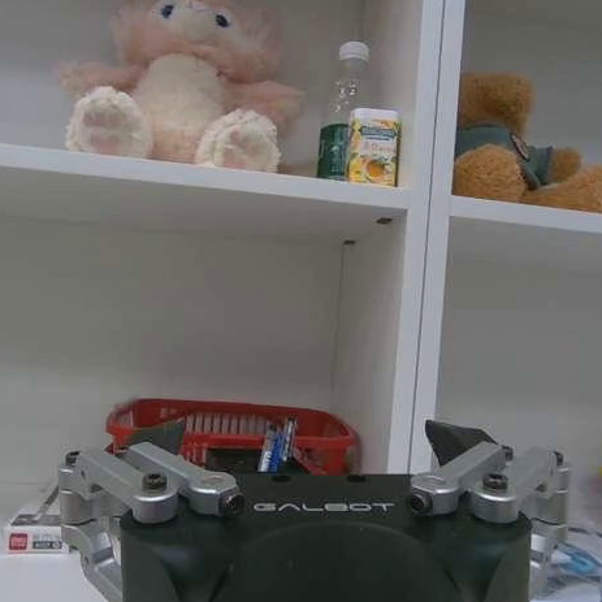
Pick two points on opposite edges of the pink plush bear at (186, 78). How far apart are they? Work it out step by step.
Physical size ≈ 23.5 cm
Edge pixels: (65, 66), (292, 89)
Size in pixels = √((292 − 65)² + (89 − 66)²) = 228 px
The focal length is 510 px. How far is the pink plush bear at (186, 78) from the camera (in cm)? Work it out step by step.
Distance from the camera = focal length × physical size ÷ size in pixels = 510 × 23.5 ÷ 228 = 52.6 cm
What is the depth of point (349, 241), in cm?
61.0
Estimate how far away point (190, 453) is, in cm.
46.2
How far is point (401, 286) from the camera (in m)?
0.437
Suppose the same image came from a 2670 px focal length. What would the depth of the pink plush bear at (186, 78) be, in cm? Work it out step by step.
Distance from the camera = focal length × physical size ÷ size in pixels = 2670 × 23.5 ÷ 228 = 275.2 cm
